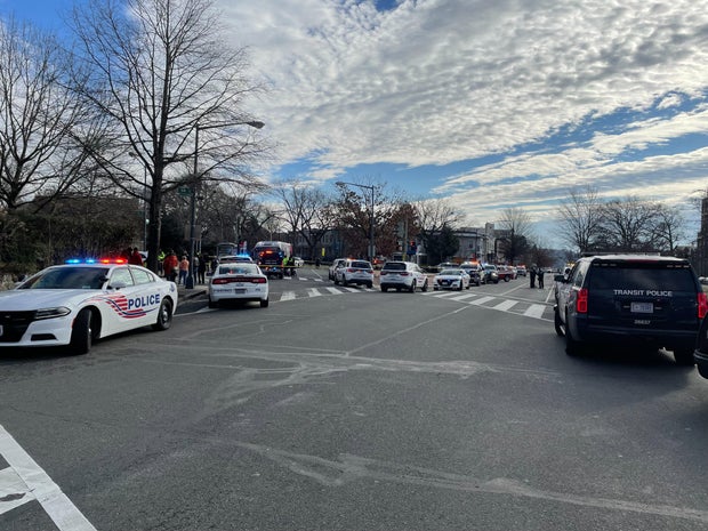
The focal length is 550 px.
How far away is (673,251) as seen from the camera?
6919 centimetres

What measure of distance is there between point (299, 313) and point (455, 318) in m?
4.48

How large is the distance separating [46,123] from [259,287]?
41.5ft

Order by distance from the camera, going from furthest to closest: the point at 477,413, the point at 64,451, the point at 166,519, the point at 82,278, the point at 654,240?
1. the point at 654,240
2. the point at 82,278
3. the point at 477,413
4. the point at 64,451
5. the point at 166,519

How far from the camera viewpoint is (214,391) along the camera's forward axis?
6.67m

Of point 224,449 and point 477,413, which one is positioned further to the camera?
point 477,413

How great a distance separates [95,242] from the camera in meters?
25.8

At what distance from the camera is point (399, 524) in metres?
3.41

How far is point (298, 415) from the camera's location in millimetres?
5691

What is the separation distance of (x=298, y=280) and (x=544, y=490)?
112ft

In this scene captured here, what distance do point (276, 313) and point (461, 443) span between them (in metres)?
11.5

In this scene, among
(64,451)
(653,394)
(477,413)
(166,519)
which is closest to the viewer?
(166,519)

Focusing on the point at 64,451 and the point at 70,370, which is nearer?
the point at 64,451

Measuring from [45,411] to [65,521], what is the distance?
9.18 ft

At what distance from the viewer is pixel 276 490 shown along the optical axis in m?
3.86

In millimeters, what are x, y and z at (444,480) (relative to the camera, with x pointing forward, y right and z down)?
(4113, 678, 1604)

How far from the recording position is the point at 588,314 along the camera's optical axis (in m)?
8.97

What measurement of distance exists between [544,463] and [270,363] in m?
4.79

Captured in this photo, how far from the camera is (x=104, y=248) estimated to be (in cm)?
2670

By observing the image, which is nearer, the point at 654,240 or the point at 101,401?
the point at 101,401

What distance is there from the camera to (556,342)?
11.7 m

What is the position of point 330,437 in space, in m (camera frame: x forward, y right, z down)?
(5.00, -0.21, 1.57)

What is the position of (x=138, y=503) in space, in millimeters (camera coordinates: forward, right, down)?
(3635, -1421, 1568)
